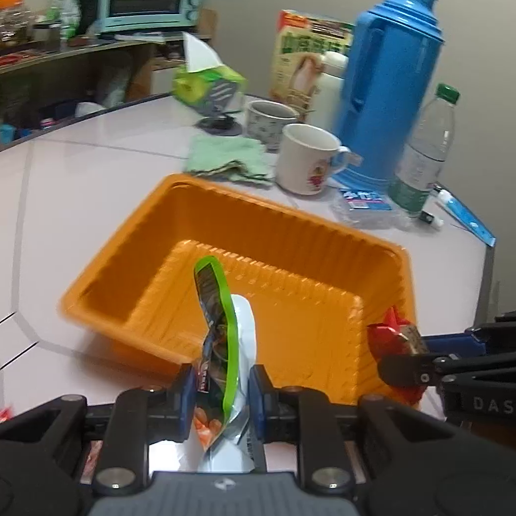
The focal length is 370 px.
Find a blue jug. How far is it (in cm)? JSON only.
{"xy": [397, 41], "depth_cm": 39.6}
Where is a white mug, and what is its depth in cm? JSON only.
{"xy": [312, 154], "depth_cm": 46.3}
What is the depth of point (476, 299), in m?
0.435
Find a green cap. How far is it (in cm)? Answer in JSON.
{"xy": [446, 92], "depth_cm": 37.0}
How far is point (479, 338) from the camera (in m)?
0.181
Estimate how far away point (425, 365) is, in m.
0.175
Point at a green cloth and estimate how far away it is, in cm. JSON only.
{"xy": [235, 159], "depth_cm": 49.9}
